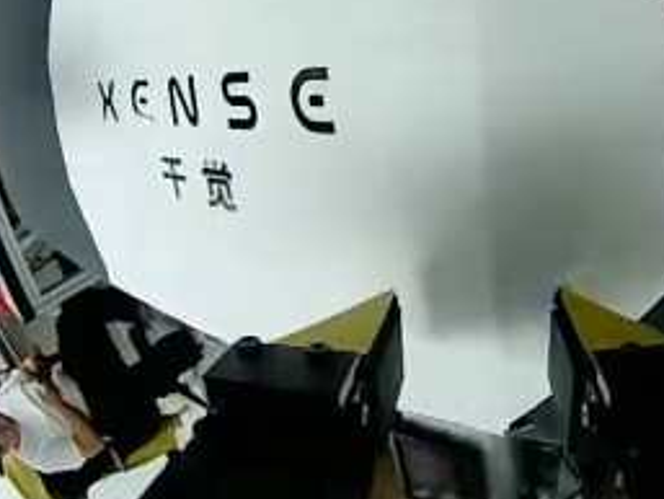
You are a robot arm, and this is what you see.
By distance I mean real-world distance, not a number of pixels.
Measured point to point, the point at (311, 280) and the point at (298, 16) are 74 millimeters apart.
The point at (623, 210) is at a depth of 102 millimeters.
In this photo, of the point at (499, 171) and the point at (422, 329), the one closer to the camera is the point at (499, 171).
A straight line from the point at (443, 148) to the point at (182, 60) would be 93 millimeters long.
